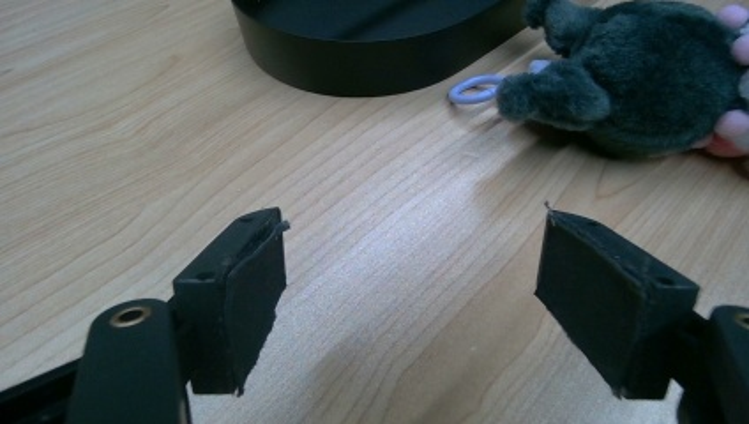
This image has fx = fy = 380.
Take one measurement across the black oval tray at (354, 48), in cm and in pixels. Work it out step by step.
True span: about 13.4 cm
Opposite edges: (248, 48), (491, 48)
Span in pixels = 491 - 248 = 243 px
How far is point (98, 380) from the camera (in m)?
0.05
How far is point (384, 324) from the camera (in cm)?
12.7
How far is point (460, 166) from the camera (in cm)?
16.6
